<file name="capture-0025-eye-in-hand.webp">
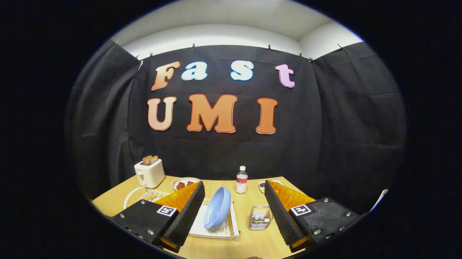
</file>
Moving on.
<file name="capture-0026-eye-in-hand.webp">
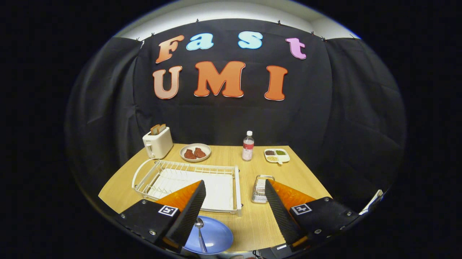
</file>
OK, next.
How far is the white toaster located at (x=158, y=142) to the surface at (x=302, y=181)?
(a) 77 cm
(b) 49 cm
(a) 77 cm
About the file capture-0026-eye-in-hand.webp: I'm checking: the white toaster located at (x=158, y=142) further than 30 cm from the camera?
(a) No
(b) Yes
(b) Yes
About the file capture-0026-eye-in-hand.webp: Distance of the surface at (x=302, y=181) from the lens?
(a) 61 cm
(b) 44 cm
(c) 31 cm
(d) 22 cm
(b) 44 cm
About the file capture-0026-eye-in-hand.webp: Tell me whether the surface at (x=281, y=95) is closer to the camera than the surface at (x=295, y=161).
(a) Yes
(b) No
(b) No
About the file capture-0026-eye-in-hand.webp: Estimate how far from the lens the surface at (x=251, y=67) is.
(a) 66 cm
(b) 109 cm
(a) 66 cm
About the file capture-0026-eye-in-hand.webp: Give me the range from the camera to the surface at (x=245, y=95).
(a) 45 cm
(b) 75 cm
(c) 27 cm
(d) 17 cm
(b) 75 cm
